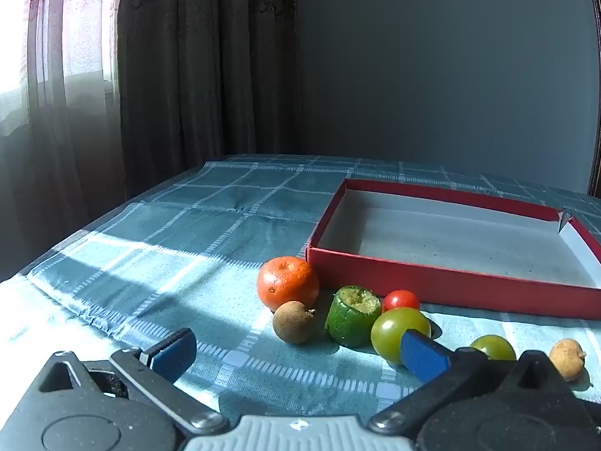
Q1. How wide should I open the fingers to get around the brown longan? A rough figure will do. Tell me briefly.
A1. I'd say 3 centimeters.

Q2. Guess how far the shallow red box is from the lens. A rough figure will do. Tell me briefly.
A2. Maybe 20 centimeters.

